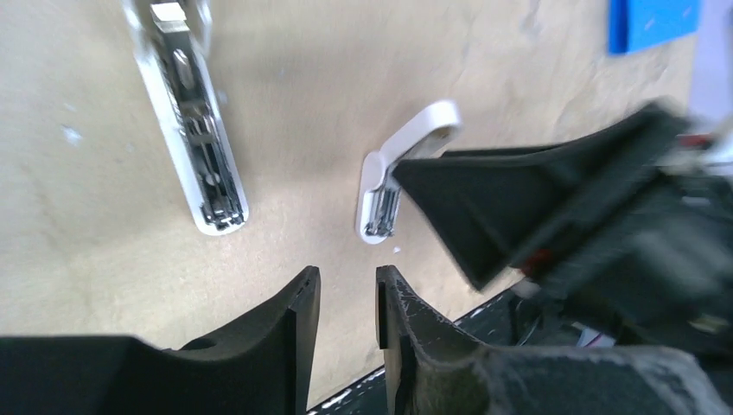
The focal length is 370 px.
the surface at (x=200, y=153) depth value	178 mm
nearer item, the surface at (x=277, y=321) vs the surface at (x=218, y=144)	The surface at (x=277, y=321)
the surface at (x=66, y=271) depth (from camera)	182 mm
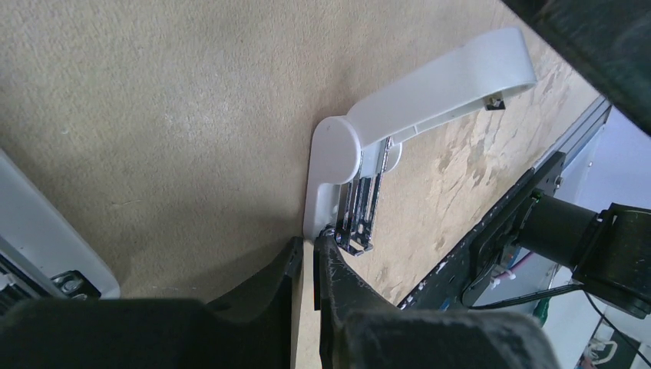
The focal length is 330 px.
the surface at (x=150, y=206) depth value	102 mm
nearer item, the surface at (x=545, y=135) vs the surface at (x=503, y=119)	The surface at (x=503, y=119)
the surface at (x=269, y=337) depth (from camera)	60 mm
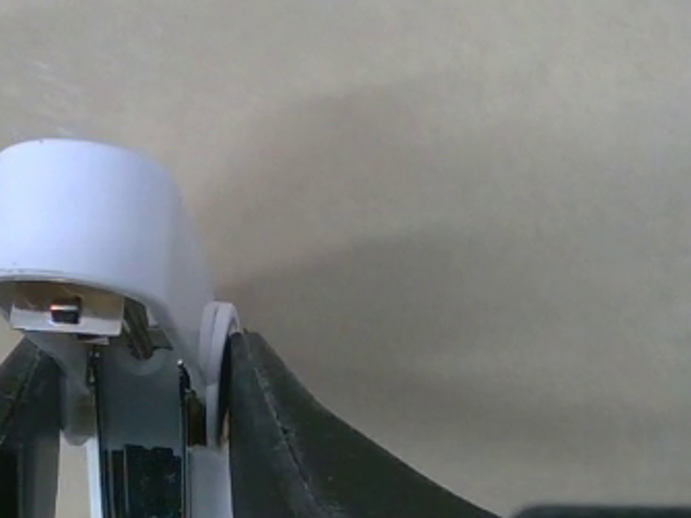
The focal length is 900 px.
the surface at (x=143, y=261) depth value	97 mm
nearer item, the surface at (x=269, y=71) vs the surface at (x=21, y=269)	The surface at (x=21, y=269)
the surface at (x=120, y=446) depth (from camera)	134 mm
